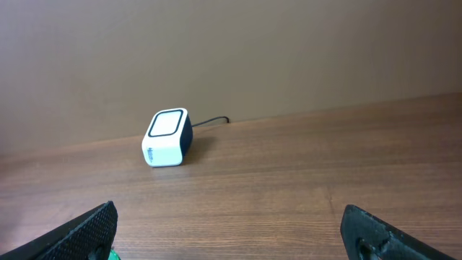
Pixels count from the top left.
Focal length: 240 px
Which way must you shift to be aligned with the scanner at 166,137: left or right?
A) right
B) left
B
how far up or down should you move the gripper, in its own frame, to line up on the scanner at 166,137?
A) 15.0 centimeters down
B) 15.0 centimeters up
A
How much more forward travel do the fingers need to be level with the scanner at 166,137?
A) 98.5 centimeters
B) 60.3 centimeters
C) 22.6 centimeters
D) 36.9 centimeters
D
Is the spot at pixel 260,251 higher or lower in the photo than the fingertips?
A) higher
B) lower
B
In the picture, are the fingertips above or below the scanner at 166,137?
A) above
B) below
B
